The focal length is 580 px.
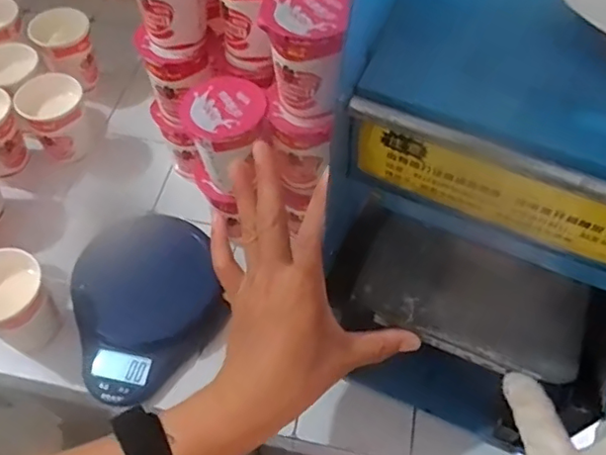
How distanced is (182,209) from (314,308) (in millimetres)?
316

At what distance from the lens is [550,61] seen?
0.902 feet

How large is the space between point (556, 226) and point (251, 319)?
7.86 inches

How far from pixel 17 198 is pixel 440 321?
469 millimetres

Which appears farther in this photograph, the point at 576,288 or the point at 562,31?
the point at 576,288

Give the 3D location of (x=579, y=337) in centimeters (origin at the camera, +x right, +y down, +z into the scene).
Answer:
(19.0, 7.6, 40.0)

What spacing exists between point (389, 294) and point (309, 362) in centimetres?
8.6

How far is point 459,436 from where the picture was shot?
0.486 metres

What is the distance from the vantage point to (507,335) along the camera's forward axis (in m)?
0.404

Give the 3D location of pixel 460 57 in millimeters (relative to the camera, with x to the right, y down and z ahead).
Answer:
(76, -82, 282)

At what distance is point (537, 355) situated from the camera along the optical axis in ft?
1.298

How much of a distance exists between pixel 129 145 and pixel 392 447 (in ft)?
1.426

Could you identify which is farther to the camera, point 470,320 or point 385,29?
point 470,320

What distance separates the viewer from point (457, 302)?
0.419 meters

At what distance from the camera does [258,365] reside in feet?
1.222

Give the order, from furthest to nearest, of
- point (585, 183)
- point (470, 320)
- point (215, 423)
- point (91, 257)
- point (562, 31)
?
point (91, 257) → point (470, 320) → point (215, 423) → point (562, 31) → point (585, 183)

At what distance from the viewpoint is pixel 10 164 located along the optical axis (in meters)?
0.623

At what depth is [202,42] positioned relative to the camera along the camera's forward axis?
0.509 m

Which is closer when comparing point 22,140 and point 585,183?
point 585,183

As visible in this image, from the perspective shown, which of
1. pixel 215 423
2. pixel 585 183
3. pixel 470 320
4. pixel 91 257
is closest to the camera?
pixel 585 183

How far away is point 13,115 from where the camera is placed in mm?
588

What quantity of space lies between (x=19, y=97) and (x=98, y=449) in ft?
1.370

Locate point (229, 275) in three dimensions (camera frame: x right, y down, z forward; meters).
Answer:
(-0.052, 0.034, 0.411)
